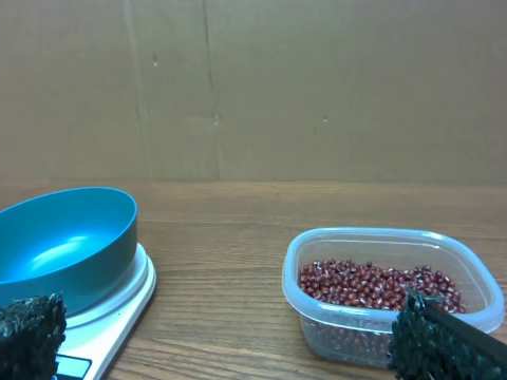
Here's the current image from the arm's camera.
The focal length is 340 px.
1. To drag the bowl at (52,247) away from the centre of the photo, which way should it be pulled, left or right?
left
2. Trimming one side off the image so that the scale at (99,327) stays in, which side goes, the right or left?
right
